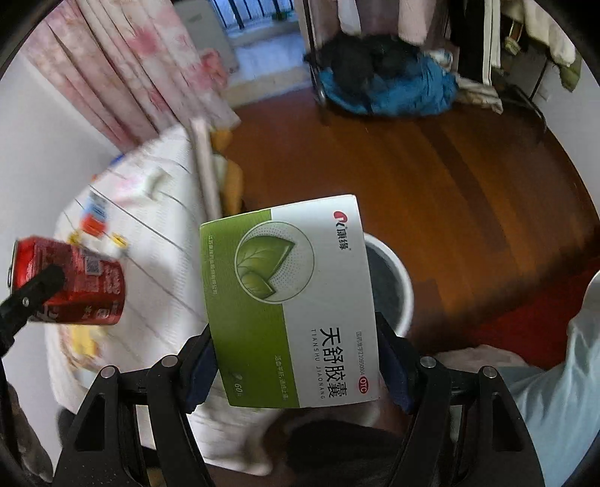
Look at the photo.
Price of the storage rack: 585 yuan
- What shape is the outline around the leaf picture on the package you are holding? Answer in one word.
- Circle
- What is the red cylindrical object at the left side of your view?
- A drink can
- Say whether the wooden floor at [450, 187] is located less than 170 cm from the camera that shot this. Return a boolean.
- true
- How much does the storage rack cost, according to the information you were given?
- 585 yuan
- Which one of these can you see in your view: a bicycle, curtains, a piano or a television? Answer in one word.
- Curtains
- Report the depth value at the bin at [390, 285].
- roughly 41.9 cm
